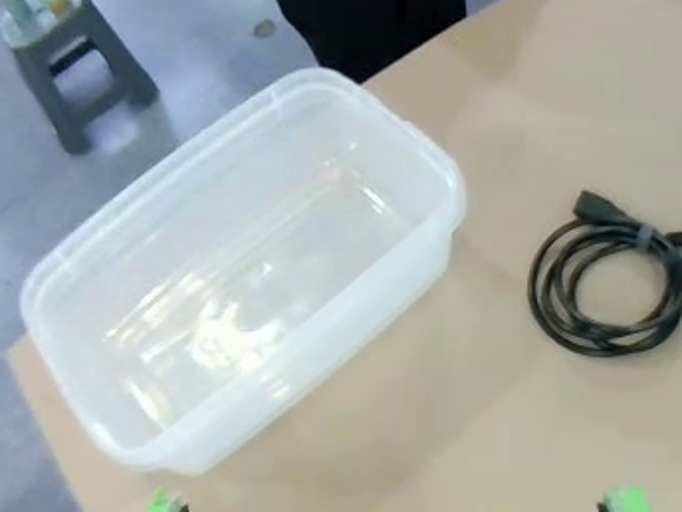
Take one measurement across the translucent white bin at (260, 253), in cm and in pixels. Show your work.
Physical size ~ 22.5 cm
Edge pixels: (161, 163), (331, 373)
Size in pixels = sqrt((331 - 161)**2 + (373 - 163)**2) = 270 px
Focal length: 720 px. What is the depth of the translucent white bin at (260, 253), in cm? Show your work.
Distance = focal length * physical size / size in pixels = 720 * 22.5 / 270 = 60.0 cm
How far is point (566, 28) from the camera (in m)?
0.736
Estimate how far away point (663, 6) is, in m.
0.738
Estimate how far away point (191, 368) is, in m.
0.597
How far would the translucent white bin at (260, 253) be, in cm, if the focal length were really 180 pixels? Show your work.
Distance = focal length * physical size / size in pixels = 180 * 22.5 / 270 = 15.0 cm
